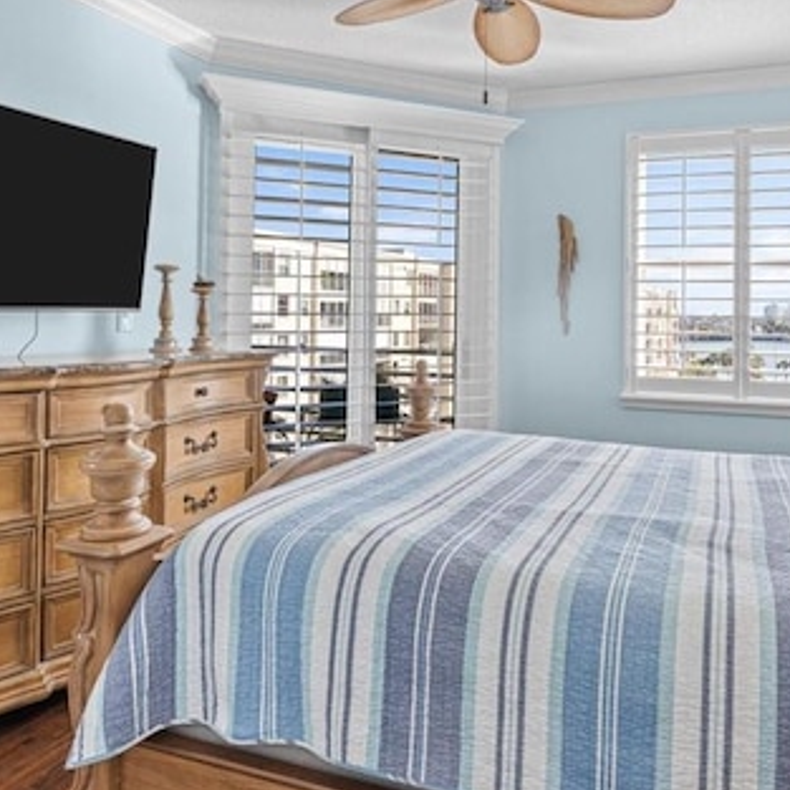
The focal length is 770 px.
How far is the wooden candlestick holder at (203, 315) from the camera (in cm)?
345.3
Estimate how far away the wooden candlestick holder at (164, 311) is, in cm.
321.1
